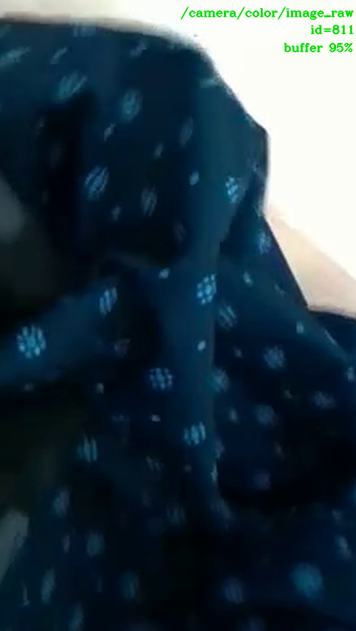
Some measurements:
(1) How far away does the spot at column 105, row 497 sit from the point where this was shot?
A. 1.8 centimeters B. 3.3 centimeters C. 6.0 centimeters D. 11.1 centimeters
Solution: D
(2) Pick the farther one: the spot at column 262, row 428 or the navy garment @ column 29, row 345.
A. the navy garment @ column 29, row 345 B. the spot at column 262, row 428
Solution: B
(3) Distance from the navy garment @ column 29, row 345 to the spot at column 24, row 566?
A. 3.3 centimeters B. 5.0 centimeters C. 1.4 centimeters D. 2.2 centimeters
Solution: B
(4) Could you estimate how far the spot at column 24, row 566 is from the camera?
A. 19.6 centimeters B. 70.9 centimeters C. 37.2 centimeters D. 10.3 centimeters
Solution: D
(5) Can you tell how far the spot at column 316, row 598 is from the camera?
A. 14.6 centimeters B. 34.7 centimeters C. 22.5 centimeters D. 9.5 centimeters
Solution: D
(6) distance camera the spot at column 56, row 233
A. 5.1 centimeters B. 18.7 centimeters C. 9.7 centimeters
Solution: C
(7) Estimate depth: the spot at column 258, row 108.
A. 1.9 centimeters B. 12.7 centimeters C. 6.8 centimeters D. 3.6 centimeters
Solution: B
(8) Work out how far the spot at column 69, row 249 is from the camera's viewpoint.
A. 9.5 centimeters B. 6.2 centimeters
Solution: A
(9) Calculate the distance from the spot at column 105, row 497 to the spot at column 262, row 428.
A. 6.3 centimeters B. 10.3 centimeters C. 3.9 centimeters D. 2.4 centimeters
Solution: C
